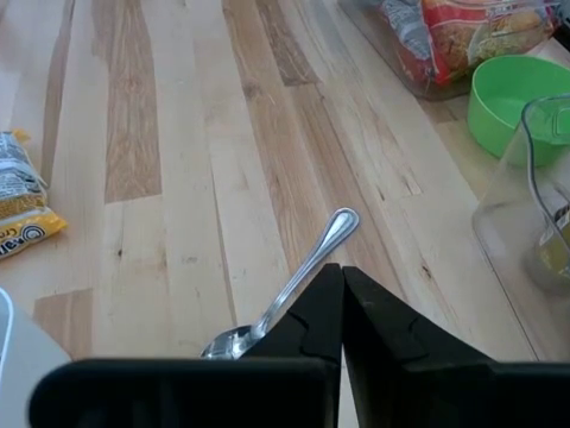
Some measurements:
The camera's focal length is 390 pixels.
Question: Pixel (479, 170) and pixel (109, 274): which is further from the camera?
Answer: pixel (479, 170)

Question: How far back is pixel (517, 92) relative to pixel (229, 353), as seen by the camera?
Answer: 6.1 inches

Question: Estimate the distance from the camera to pixel (121, 87).
Answer: 16.1 inches

Question: What depth would a depth sensor at the camera report for pixel (249, 108)?
Answer: 15.4 inches

